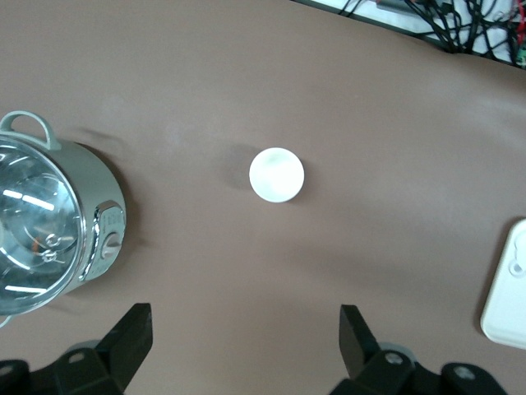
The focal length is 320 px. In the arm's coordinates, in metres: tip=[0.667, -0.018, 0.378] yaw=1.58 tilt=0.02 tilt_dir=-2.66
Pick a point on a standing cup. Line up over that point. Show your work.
Standing cup: at (276, 174)
Where the gripper would land: (262, 221)
Error right in the image ≈ 0.024 m
Error up in the image ≈ 0.079 m
Image right, in the arm's axes = (cos(yaw), sin(yaw)) = (cos(1.58), sin(1.58)) = (-0.009, 1.000)
Image up, in the arm's axes = (-sin(yaw), cos(yaw)) = (-1.000, -0.009)
Move = error right × image right + error up × image up = 0.024 × (-0.009, 1.000) + 0.079 × (-1.000, -0.009) = (-0.079, 0.023) m
Target = tip + move = (0.667, -0.018) + (-0.079, 0.023) = (0.588, 0.005) m
Distance to move = √((-0.079)² + 0.023²) = 0.082 m
Lined up before moving (within 0.02 m)? 0.082 ≥ 0.02, so no
